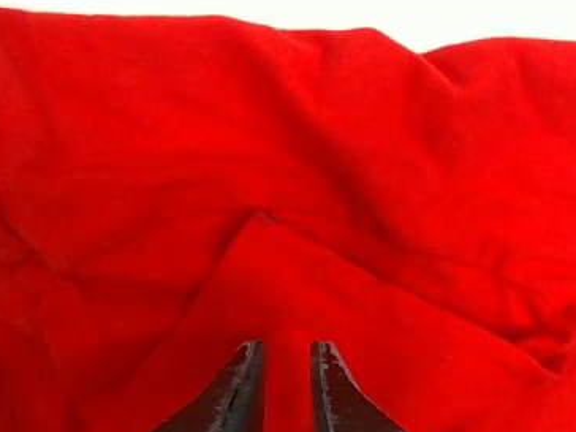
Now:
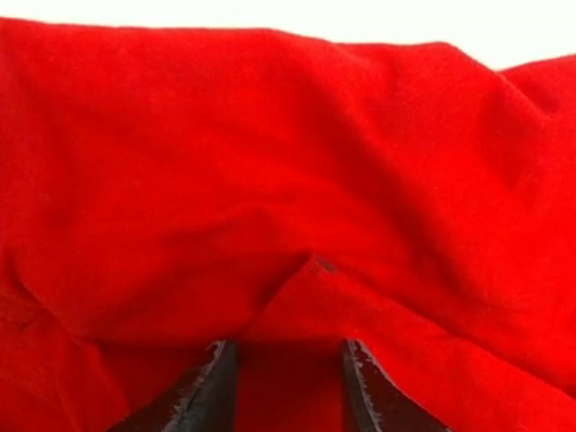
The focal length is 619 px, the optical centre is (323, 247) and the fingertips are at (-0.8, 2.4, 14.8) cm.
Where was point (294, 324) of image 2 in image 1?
[247, 270]
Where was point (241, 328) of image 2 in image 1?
[202, 273]
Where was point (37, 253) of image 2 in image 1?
[23, 201]
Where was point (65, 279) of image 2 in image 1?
[48, 225]
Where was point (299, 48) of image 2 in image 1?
[248, 33]
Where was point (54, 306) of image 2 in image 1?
[40, 249]
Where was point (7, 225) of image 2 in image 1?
out of view
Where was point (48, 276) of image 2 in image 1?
[33, 222]
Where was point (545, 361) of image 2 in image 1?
[469, 305]
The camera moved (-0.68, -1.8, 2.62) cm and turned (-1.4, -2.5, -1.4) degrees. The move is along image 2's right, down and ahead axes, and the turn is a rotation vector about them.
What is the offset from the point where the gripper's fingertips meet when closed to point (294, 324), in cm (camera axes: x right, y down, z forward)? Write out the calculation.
Match in image 1: (247, 270)
Lens distortion: small
Without the rotation = (247, 270) rotated by (1.4, 2.5, 1.4) degrees = (274, 253)
Disparity in y = 253 - 324 = -71 px
Pixels from centre = 253 - 247 = 6 px
Depth = (focal length * move down - pixels from centre * move ahead) / disparity = (619 * (-1.8) - 6 * 2.62) / (-71) = (-1114.2 - 15.72) / (-71) = -1129.92 / (-71) = 15.9 cm
Right of the camera = (x - centre x) * depth / focal length = (294 - 323) * 15.9 / 619 = -0.7 cm
Down from the camera = (y - centre y) * depth / focal length = (324 - 247) * 15.9 / 619 = 2.0 cm
From the fingertips = (right, down, depth) - fingertips = (-0.7, 2.0, 15.9) - (-0.8, 2.4, 14.8) = (0.1, -0.4, 1.1) cm
Between the fingers? maybe
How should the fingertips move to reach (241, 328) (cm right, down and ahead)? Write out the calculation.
Match in image 1: (202, 273)
Lens distortion: small
Without the rotation = (202, 273) rotated by (1.4, 2.5, 1.4) degrees = (229, 255)
Disparity in y = 255 - 328 = -73 px
Pixels from centre = 255 - 247 = 8 px
Depth = (focal length * move down - pixels from centre * move ahead) / disparity = (619 * (-1.8) - 8 * 2.62) / (-73) = (-1114.2 - 20.96) / (-73) = -1135.16 / (-73) = 15.6 cm
Right of the camera = (x - centre x) * depth / focal length = (241 - 323) * 15.6 / 619 = -2.1 cm
Down from the camera = (y - centre y) * depth / focal length = (328 - 247) * 15.6 / 619 = 2.0 cm
From the fingertips = (right, down, depth) - fingertips = (-2.1, 2.0, 15.6) - (-0.8, 2.4, 14.8) = (-1.3, -0.4, 0.8) cm
Between the fingers? maybe
